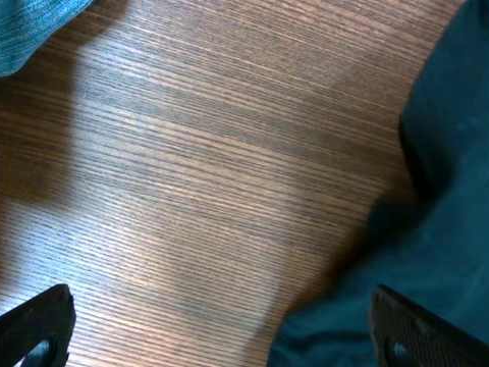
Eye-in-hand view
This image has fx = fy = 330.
- end effector to the cloth near column 459, row 254 axial (cm): 6.8
- gripper lateral delta to the cloth near column 459, row 254 (cm): right 12.5
